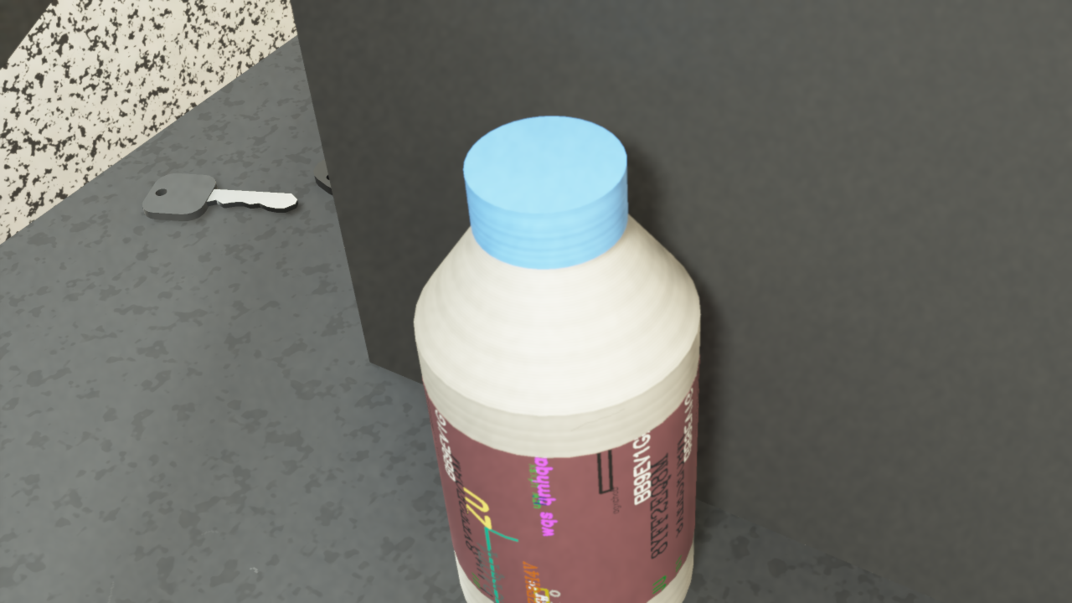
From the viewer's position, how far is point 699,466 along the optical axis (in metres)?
0.31

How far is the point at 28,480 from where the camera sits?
34.4 centimetres

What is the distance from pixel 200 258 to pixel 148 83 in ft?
1.81

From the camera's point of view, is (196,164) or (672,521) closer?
(672,521)

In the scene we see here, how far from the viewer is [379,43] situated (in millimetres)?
282

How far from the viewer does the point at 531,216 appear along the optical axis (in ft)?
0.73

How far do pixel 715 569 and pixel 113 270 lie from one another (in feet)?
0.72

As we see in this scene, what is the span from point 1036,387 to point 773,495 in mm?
80

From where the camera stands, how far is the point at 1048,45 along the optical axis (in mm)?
199

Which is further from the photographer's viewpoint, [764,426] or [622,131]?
[764,426]

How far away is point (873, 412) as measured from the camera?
270 millimetres

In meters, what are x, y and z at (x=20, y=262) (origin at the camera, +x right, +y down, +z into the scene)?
(-0.169, -0.013, 0.414)

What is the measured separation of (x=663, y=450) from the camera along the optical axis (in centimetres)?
25.4

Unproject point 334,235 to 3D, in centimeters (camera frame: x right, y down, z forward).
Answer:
(-6.6, -2.2, 41.3)

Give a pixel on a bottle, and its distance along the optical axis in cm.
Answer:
(562, 378), 23.4 cm

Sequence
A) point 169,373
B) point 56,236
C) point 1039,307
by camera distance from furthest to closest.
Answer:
point 56,236, point 169,373, point 1039,307

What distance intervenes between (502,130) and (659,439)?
0.07 m

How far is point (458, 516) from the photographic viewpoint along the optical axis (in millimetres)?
276
